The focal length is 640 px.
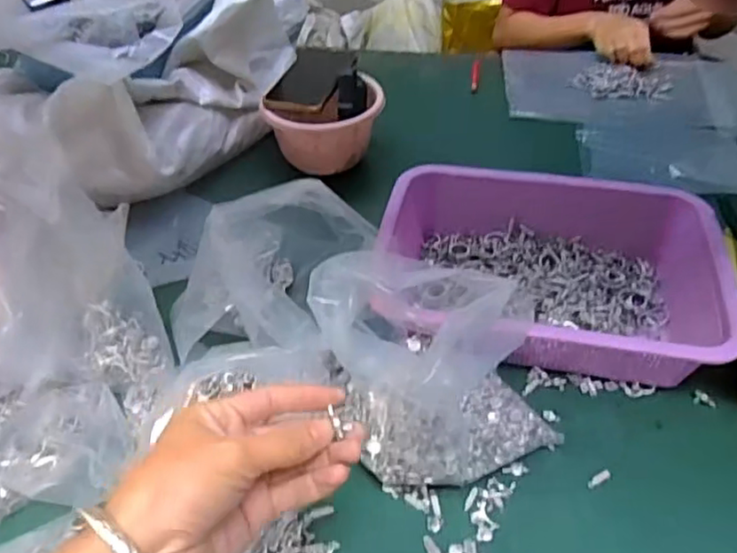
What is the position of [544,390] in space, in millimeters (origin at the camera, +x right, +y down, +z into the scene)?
(153, 99, 559)

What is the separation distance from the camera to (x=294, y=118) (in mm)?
753

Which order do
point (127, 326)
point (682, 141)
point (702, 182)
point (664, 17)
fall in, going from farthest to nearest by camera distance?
point (664, 17), point (682, 141), point (702, 182), point (127, 326)

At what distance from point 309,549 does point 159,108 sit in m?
0.524

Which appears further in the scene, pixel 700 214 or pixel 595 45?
pixel 595 45

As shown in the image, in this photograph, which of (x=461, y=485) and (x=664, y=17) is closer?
(x=461, y=485)

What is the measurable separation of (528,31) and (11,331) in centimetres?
95.4

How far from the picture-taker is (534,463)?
506 millimetres

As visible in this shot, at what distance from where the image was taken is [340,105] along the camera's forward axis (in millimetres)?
778

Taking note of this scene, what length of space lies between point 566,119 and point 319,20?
1.087 meters

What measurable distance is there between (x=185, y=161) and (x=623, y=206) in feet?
1.596

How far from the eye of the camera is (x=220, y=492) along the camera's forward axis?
0.266 m

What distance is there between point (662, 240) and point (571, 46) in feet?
1.791

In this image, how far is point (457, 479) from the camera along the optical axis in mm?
478

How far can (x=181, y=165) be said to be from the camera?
0.741 metres

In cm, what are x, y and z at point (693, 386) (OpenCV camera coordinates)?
(28.2, 9.6, 56.4)

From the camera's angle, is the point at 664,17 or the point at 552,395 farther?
the point at 664,17

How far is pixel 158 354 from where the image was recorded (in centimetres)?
58.1

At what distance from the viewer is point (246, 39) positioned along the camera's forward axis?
83.4cm

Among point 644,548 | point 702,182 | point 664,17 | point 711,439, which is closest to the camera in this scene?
point 644,548

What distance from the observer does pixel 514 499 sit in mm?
485

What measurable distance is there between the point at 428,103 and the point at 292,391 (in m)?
0.712

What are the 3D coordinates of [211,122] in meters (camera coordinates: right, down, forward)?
(-0.192, -0.188, 0.772)
